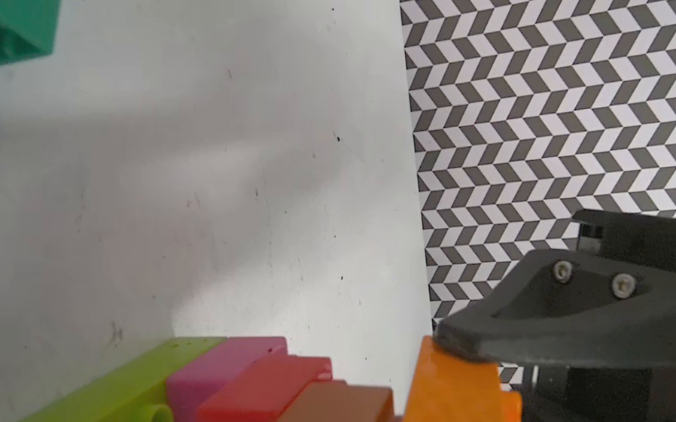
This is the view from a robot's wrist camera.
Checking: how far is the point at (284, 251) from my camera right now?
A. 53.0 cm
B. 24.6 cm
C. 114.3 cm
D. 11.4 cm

B

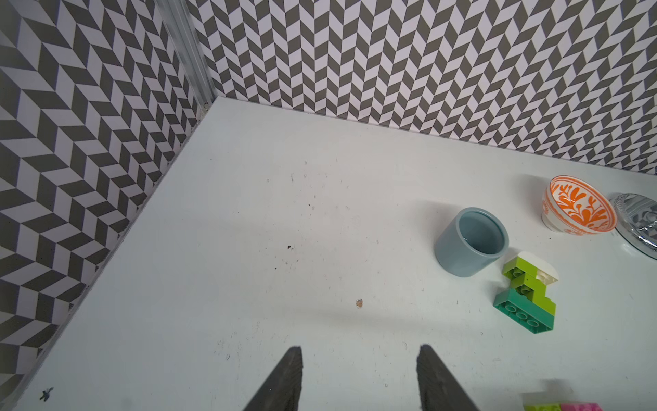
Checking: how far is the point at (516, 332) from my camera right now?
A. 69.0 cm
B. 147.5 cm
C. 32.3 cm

C

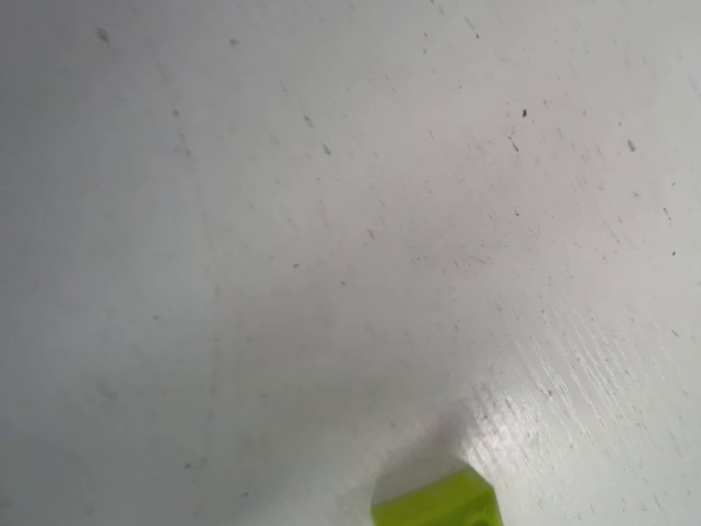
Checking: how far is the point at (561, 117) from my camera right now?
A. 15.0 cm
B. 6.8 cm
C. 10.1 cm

A

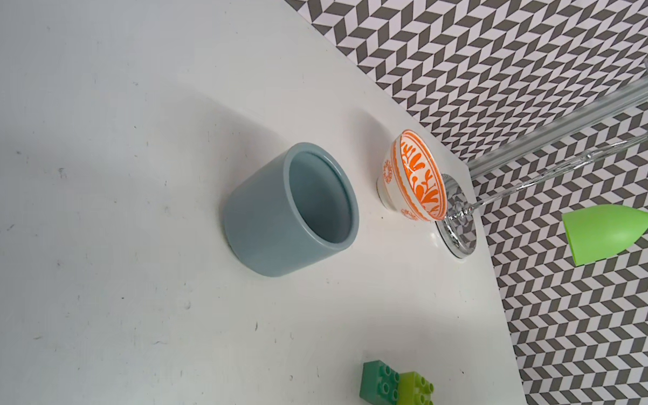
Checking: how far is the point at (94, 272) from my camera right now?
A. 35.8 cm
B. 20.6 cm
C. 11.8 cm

B

